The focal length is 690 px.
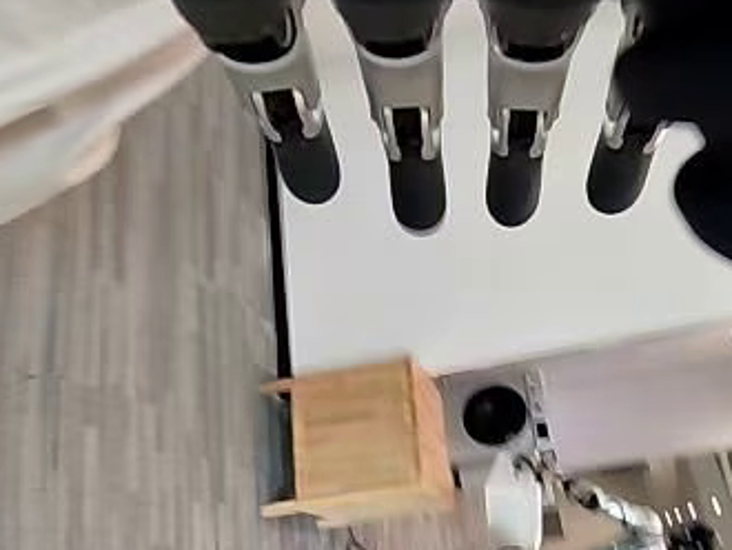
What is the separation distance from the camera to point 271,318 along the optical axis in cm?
221.6

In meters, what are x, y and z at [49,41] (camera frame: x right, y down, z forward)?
(-0.192, -0.143, 0.510)

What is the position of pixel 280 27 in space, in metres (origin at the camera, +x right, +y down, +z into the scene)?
(-0.013, -0.042, 0.132)

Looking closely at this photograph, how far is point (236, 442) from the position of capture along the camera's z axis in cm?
181.2

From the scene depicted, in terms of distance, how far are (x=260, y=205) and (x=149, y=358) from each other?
3.184ft

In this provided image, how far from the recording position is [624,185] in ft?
0.62

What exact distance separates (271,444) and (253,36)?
1.92 m

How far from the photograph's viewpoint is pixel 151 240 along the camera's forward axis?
176.8cm

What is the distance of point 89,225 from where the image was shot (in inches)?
61.83

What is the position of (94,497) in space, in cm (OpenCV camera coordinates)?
(-47.2, 40.0, 131.1)

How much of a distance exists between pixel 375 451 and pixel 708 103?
195.9 centimetres

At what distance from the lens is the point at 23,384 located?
4.112 feet

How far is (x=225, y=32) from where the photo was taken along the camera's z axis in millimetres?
126

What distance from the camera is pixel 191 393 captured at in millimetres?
1698

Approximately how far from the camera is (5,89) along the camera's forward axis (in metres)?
0.52
